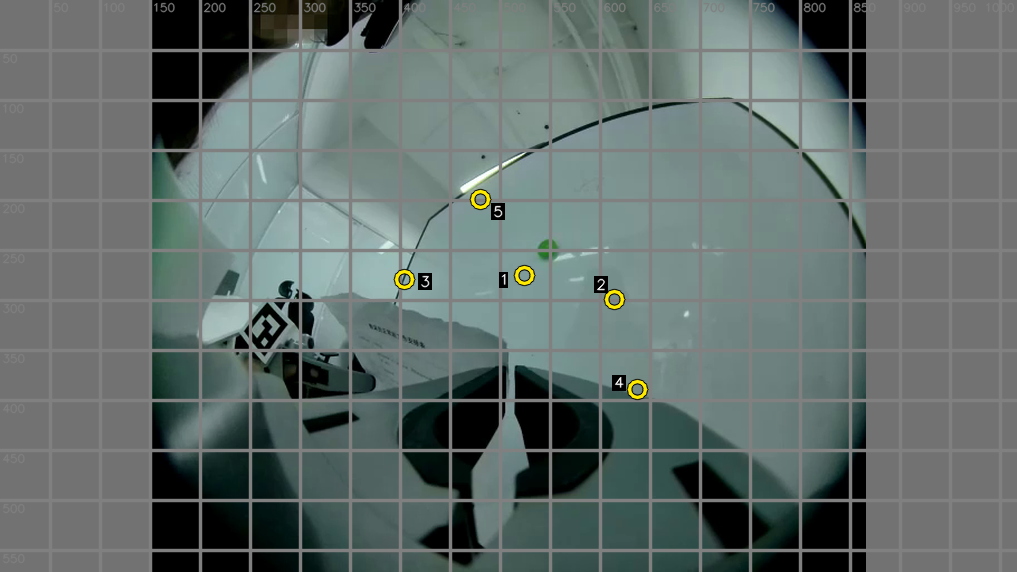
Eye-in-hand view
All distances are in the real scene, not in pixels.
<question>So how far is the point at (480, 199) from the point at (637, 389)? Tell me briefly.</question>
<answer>~554 mm</answer>
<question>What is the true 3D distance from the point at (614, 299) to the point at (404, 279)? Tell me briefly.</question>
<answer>About 759 mm apart.</answer>
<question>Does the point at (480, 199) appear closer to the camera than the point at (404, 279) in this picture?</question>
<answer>yep</answer>
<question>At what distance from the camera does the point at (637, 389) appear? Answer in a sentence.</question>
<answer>It's about 115 mm away.</answer>
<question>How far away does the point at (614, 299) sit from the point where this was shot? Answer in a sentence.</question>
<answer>I'd say 162 mm.</answer>
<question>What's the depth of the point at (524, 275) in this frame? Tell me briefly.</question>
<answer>Depth: 252 mm.</answer>
